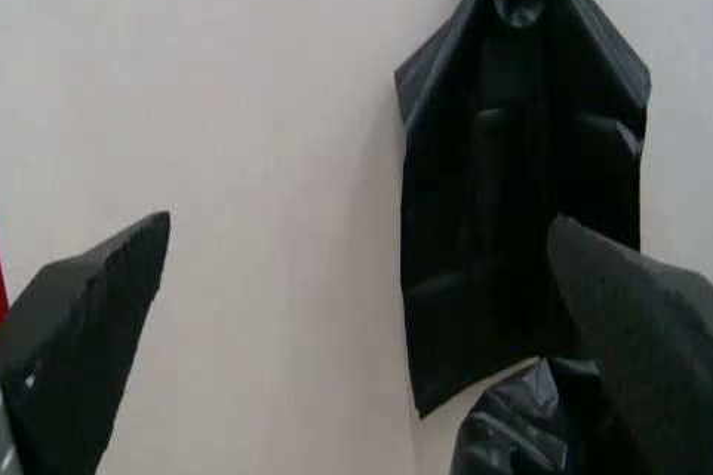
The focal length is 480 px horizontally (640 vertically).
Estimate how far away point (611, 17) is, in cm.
51.9
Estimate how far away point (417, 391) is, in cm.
52.4
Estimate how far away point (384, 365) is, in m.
0.593
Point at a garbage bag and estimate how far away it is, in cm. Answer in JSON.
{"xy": [525, 94], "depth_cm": 51.6}
